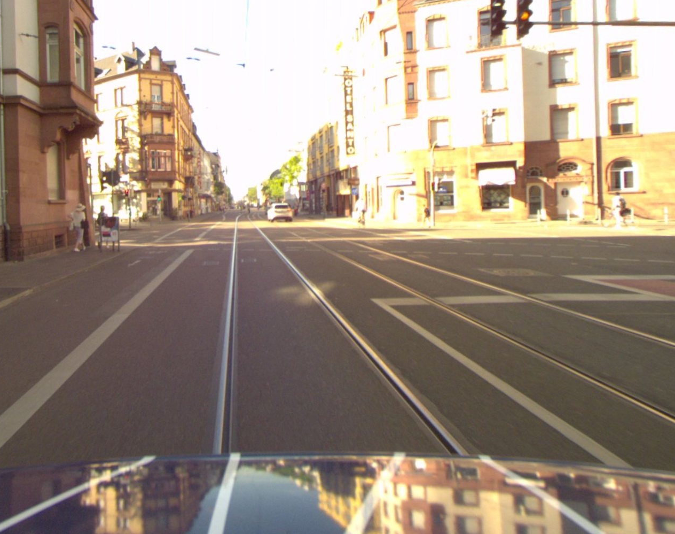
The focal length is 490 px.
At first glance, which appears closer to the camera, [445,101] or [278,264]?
[278,264]

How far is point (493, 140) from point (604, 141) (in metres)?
6.17

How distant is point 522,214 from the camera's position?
35.2m

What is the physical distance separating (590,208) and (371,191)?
14.9 m

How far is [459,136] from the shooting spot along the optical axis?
35167 millimetres

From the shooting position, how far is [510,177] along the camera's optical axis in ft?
112

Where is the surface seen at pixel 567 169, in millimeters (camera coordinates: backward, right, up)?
(-38950, 16003, 7271)

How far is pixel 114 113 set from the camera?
49.1m

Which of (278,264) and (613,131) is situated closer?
(278,264)

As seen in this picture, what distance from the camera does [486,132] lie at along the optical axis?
34106 millimetres

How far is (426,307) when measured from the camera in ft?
27.2

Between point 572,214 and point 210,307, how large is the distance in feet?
105

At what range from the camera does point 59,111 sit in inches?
534

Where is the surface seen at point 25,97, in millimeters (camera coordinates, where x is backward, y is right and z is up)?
(-12561, -9360, 5023)

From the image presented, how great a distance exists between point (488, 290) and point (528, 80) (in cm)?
2893

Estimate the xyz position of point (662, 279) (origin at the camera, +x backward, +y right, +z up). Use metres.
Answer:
(-11.57, 6.32, -0.16)

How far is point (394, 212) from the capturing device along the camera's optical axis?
124ft

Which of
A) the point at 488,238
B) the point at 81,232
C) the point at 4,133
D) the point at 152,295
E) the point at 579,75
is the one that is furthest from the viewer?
the point at 579,75

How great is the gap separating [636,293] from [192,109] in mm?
68515

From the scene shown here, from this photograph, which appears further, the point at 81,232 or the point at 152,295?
the point at 81,232

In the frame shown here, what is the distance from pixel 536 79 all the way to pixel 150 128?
35.9 meters

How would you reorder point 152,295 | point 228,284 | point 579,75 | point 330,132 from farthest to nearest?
point 330,132
point 579,75
point 228,284
point 152,295

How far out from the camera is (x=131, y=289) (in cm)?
949
